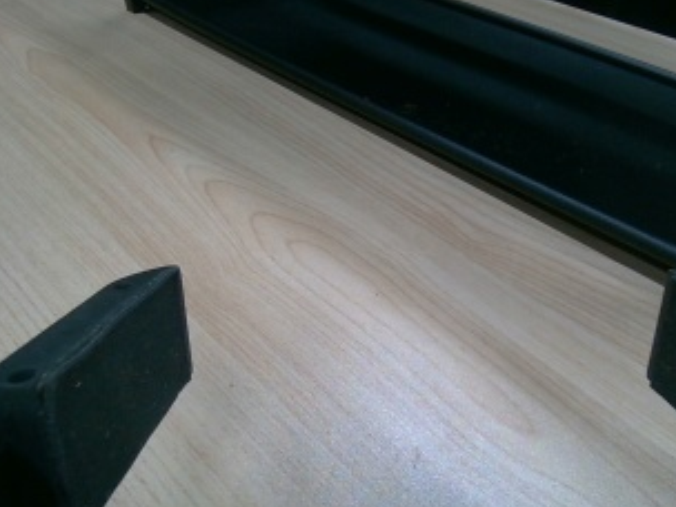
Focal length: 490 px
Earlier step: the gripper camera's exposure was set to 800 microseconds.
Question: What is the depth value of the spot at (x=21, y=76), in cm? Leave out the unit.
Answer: 33.8

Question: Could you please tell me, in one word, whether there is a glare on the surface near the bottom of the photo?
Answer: Yes

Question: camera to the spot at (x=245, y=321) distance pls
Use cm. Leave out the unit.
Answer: 19.7

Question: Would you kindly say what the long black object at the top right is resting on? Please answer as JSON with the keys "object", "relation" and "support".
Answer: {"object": "long black object", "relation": "on", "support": "wood-grain surface"}

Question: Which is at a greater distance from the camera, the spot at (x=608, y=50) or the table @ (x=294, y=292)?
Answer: spot at (x=608, y=50)

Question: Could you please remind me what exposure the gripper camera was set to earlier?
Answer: The gripper camera's exposure was set to 800 microseconds.

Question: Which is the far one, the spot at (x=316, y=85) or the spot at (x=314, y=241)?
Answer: spot at (x=316, y=85)

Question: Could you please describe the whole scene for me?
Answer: The view looks down at a pale surface with a wood-grain pattern. A long, dark, tray-like object runs across the upper right, and dark gripper fingers show at the left and right edges. The area between the fingers is empty.

